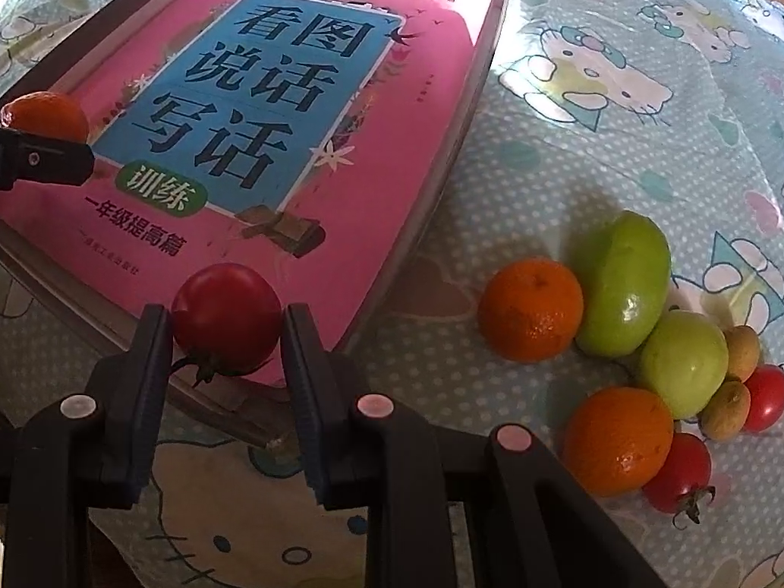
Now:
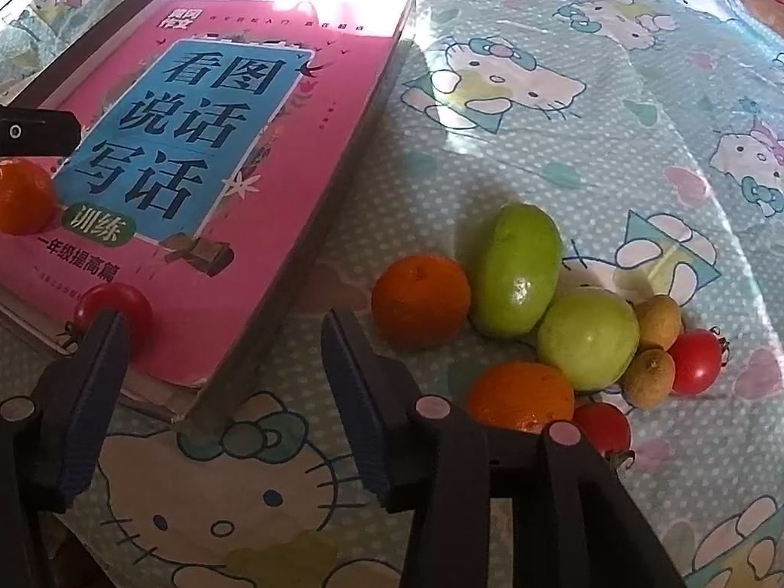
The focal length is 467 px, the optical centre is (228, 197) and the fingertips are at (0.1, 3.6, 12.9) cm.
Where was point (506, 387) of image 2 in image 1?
[617, 415]
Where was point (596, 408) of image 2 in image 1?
[685, 439]
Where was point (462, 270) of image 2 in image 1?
[577, 279]
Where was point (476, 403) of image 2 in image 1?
[583, 429]
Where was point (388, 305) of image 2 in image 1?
[503, 313]
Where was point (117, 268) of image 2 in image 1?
[183, 241]
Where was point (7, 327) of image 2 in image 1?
[45, 302]
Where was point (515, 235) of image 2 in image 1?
[633, 247]
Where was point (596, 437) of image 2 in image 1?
[684, 471]
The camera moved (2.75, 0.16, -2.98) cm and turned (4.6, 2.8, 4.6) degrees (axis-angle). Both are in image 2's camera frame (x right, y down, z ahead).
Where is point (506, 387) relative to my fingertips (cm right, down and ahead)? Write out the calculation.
In image 1: (617, 415)
Lens distortion: too large to triangulate
Estimated depth ≈ 12.1 cm
Right of the camera ≈ 8.9 cm
Down from the camera ≈ 6.1 cm
Offset = (right, down, depth) - fingertips = (8.9, 6.1, 12.1) - (0.1, 3.6, 12.9) = (8.8, 2.5, -0.8) cm
Between the fingers? no
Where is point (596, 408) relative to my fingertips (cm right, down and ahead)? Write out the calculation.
In image 1: (685, 439)
Lens distortion: too large to triangulate
Estimated depth ≈ 11.3 cm
Right of the camera ≈ 13.0 cm
Down from the camera ≈ 7.4 cm
Offset = (right, down, depth) - fingertips = (13.0, 7.4, 11.3) - (0.1, 3.6, 12.9) = (12.9, 3.8, -1.6) cm
Between the fingers? no
